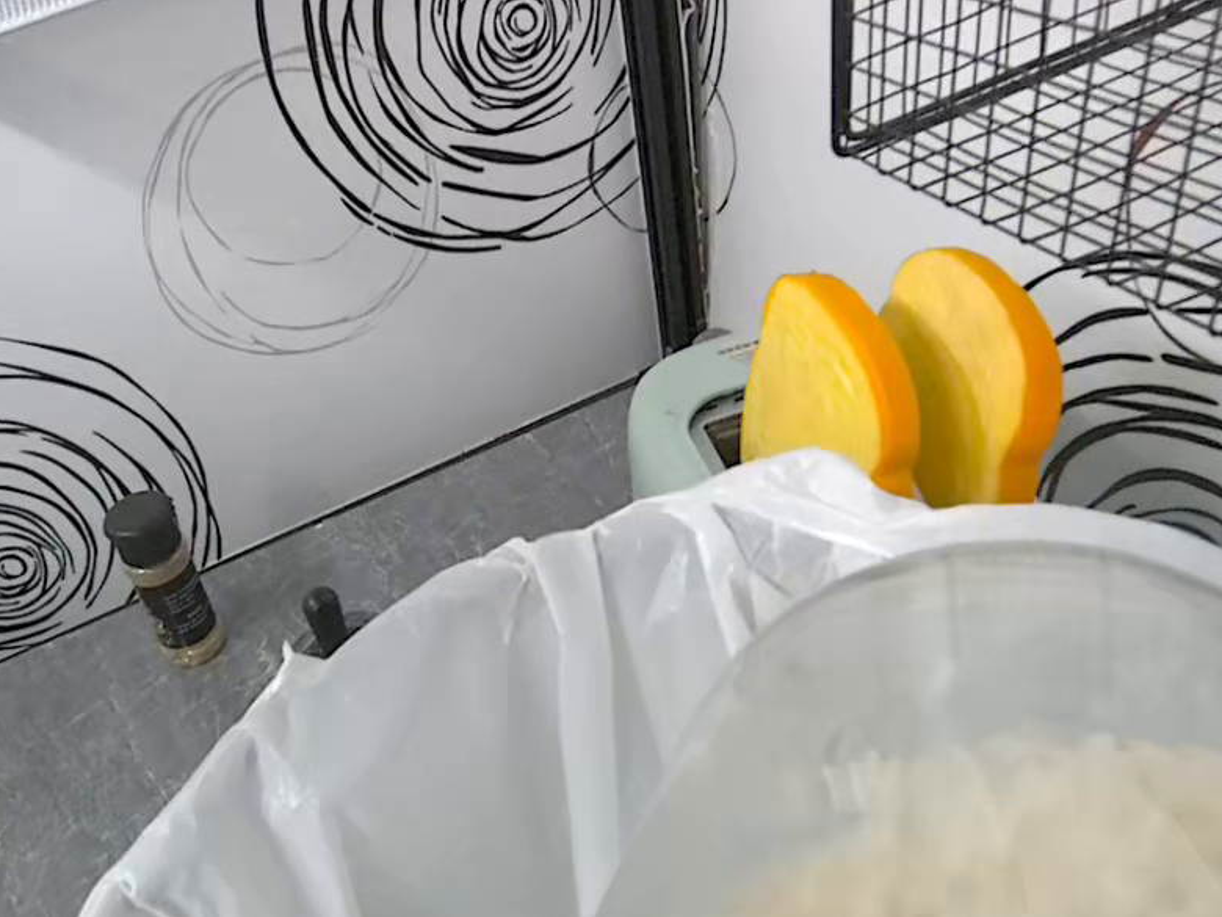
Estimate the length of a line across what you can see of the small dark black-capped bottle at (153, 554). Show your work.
True span ≈ 11.3 cm
Edges: (129, 493), (197, 664)
Apparent span = √((197 − 129)² + (664 − 493)²) = 184 px
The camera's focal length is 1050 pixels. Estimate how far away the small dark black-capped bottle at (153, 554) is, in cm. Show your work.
Depth = focal length × true span / apparent span = 1050 × 11.3 / 184 = 64.5 cm
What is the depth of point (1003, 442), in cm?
34.0
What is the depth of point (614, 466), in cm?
72.8
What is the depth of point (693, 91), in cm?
74.2
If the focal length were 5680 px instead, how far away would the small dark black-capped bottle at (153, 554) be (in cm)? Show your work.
Depth = focal length × true span / apparent span = 5680 × 11.3 / 184 = 348.8 cm
